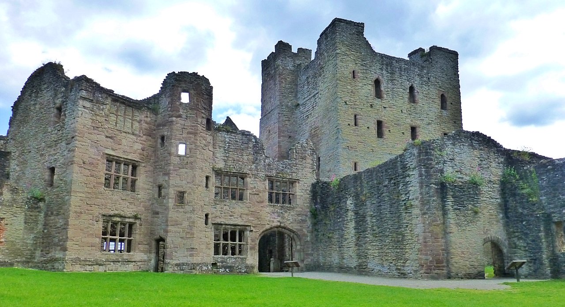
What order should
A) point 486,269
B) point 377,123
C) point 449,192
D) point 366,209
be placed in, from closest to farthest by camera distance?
point 449,192, point 366,209, point 486,269, point 377,123

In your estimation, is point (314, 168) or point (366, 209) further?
point (314, 168)

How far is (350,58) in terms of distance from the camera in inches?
1332

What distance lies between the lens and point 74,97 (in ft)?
75.7

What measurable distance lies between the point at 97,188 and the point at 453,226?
1564 cm

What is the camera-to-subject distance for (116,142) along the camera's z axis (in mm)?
23953

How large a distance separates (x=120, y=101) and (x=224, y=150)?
5.88 meters

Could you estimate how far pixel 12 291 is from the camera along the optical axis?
1239 cm

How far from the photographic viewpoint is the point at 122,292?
521 inches

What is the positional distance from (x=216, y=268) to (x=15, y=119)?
13443mm

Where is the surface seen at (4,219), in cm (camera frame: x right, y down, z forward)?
(-1170, 277, 2095)

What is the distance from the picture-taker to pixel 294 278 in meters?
21.0

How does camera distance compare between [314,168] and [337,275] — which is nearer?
[337,275]

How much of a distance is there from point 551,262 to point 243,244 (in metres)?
14.4

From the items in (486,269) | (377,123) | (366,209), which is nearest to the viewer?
(366,209)

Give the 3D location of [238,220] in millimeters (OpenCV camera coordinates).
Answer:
(-2329, 3557, 26422)

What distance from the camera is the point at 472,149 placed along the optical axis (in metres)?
21.8

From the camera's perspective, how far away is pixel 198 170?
24969 millimetres

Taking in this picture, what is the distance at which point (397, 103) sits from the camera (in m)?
35.0

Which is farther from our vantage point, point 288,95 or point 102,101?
point 288,95

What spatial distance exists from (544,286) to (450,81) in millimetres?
24121

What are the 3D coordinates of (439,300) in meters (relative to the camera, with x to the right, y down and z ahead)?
(3.86, 3.59, 12.21)

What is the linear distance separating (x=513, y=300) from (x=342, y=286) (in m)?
5.47
